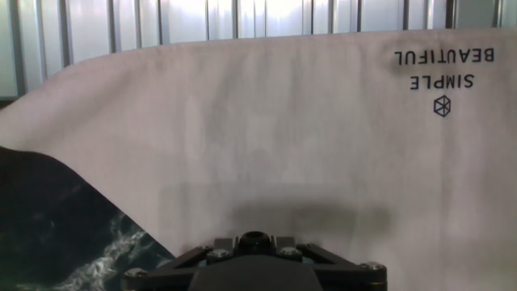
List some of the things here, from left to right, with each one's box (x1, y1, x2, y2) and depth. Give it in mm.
1. beige fabric cloth: [0, 30, 517, 291]; 314 mm
2. black marble-patterned mat: [0, 148, 173, 291]; 313 mm

